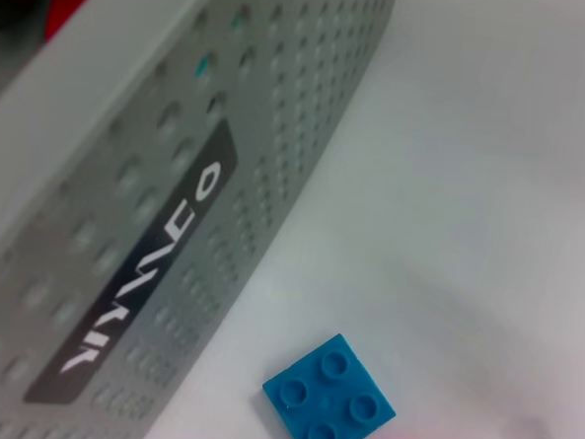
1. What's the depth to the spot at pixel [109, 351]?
That's 0.113 m.
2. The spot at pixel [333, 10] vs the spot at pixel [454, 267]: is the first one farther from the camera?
No.
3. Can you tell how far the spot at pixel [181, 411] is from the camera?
About 0.197 m.
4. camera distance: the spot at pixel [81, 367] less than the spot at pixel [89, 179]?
No.
